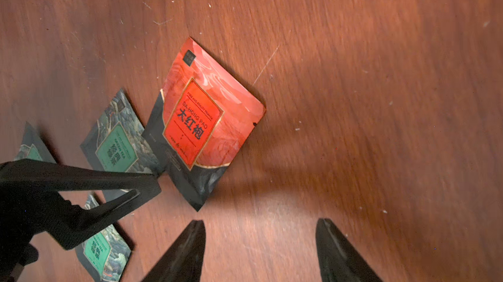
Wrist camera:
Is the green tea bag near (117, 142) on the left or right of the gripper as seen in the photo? Left.
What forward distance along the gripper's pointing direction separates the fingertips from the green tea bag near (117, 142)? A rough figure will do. 9 centimeters.
